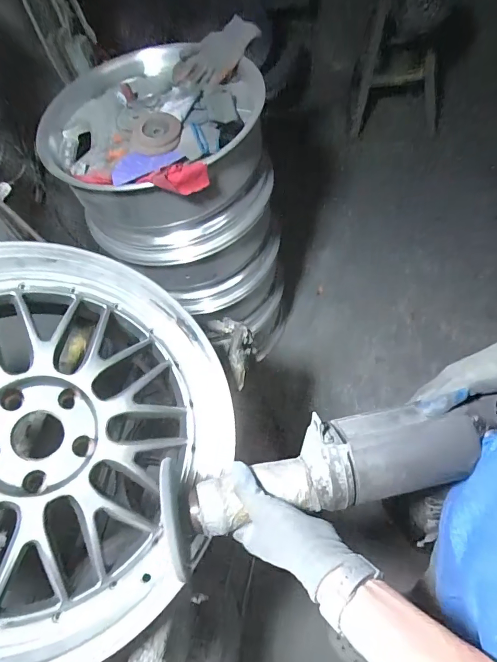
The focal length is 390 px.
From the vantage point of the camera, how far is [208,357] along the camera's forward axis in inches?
23.79

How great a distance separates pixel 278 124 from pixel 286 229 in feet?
1.356

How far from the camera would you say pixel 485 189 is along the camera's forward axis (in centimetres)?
161.0

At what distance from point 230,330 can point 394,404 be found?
33.64 inches

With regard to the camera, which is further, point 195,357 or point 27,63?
point 27,63

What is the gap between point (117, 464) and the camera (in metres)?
0.521

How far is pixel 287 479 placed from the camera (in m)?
0.472

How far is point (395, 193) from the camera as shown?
1.664 m

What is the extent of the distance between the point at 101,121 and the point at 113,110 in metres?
0.036

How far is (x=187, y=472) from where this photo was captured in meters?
0.572

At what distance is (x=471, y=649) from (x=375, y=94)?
177.8cm

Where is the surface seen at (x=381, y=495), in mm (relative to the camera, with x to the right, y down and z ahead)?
(154, 191, 459)

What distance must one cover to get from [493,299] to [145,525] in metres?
1.455

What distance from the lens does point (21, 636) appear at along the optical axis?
17.17 inches

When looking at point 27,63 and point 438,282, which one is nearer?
point 27,63

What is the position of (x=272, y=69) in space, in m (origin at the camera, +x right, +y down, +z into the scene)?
(0.088, -0.971, 1.444)

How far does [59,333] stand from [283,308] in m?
0.948

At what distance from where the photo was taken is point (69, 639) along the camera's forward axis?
44.2 cm

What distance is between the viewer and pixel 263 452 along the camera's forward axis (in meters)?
1.252

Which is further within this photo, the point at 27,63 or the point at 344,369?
the point at 344,369

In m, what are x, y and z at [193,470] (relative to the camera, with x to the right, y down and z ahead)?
(-0.080, 0.202, 0.569)

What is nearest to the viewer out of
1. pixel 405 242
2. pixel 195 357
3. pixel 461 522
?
pixel 461 522

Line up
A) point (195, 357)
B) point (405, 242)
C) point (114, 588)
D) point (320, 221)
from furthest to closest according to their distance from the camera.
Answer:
point (320, 221)
point (405, 242)
point (195, 357)
point (114, 588)
